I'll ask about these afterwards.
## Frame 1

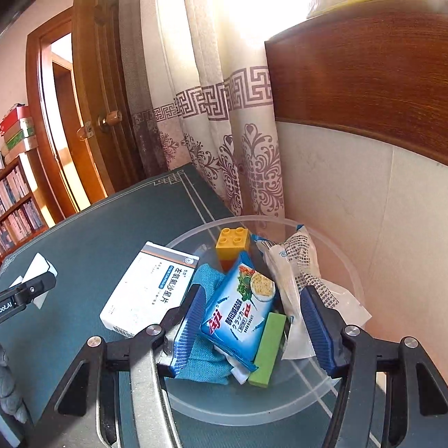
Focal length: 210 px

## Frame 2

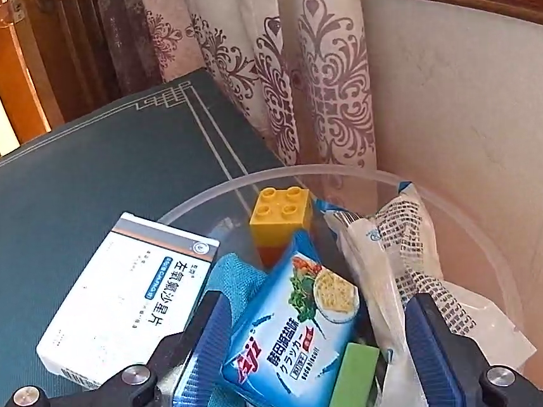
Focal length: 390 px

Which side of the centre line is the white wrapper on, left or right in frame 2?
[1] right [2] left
[1] right
